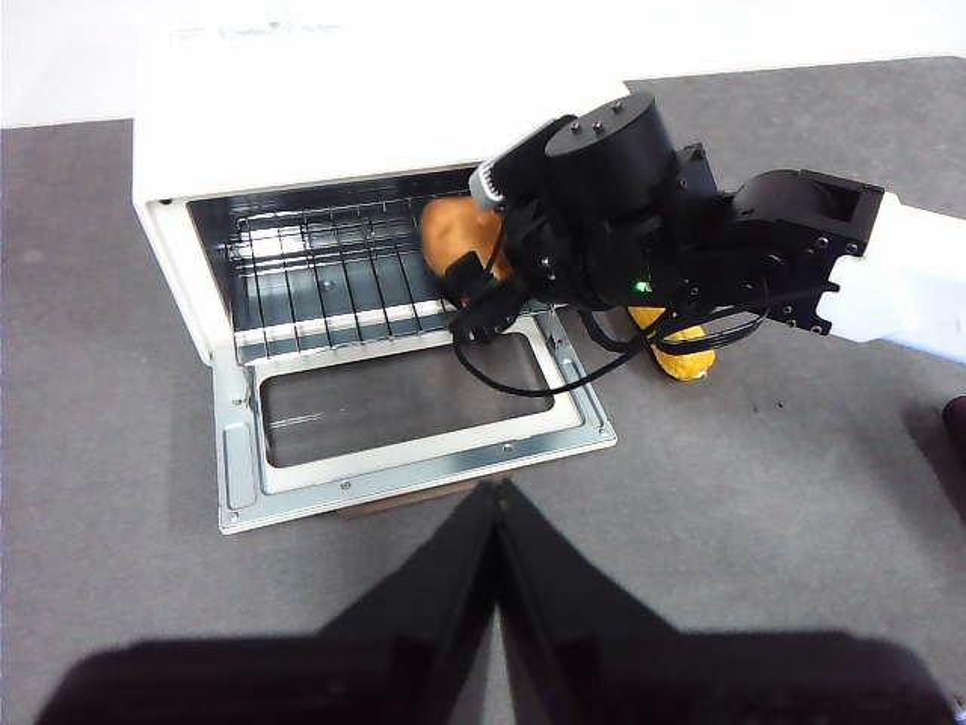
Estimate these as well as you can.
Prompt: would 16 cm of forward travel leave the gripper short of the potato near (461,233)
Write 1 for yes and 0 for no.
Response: 1

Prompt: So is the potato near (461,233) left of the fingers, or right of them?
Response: left

